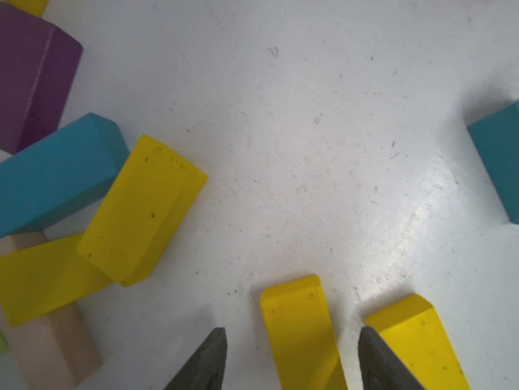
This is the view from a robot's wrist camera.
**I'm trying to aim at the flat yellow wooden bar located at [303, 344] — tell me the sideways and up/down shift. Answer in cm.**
1.0 centimeters right, 0.6 centimeters down.

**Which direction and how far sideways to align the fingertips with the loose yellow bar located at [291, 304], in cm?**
0.5 centimeters right.

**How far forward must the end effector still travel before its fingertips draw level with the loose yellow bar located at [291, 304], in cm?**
0.6 centimeters.

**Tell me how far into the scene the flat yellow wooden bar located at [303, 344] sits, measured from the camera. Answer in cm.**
9.6 centimeters.

